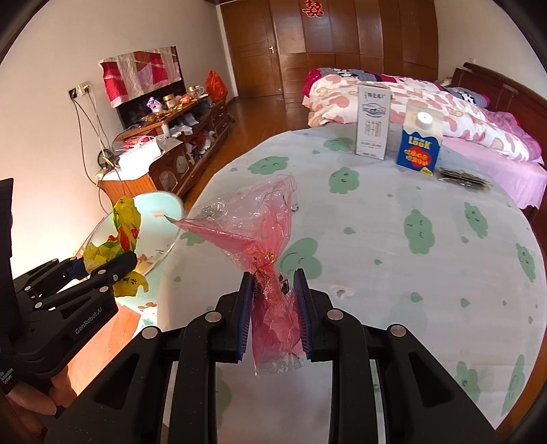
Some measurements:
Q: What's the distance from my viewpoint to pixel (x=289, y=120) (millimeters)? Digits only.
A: 2293
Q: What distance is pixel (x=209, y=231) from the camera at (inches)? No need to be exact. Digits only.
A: 5
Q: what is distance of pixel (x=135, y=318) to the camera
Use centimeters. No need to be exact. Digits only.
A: 79
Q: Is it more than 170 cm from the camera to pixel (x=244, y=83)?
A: yes
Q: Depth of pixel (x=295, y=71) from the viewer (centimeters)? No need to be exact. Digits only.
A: 268
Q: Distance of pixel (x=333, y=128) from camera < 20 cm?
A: no
